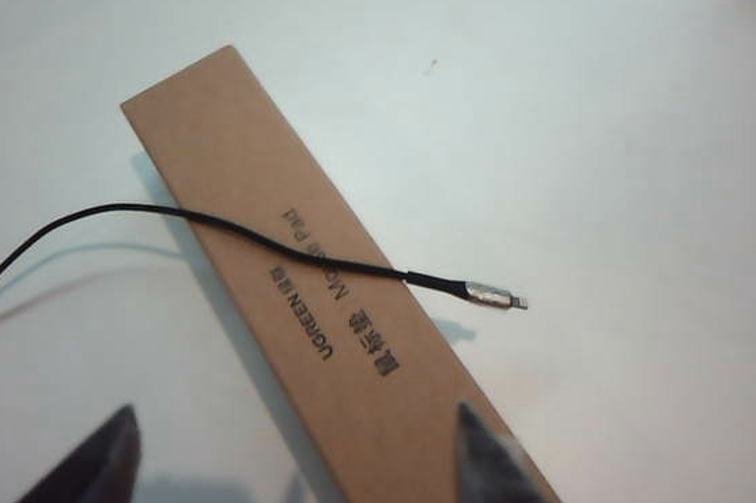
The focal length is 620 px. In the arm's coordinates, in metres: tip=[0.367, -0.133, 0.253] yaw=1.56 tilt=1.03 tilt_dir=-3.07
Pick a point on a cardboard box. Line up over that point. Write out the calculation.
Cardboard box: at (374, 381)
Going straight down, the gripper lands at: (381, 490)
Offset right in the picture ≈ -0.002 m
Offset up in the picture ≈ 0.038 m
Picture right, in the arm's axes = (cos(yaw), sin(yaw)) = (cos(1.56), sin(1.56)) = (0.011, 1.000)
Picture up, in the arm's axes = (-sin(yaw), cos(yaw)) = (-1.000, 0.011)
Move = offset right · picture right + offset up · picture up = -0.002 · (0.011, 1.000) + 0.038 · (-1.000, 0.011) = (-0.038, -0.002) m
New position = tip + move = (0.367, -0.133) + (-0.038, -0.002) = (0.329, -0.135) m
Length of the move = √((-0.038)² + (-0.002)²) = 0.038 m
Lined up before the move (within 0.02 m)? 0.038 ≥ 0.02, so no
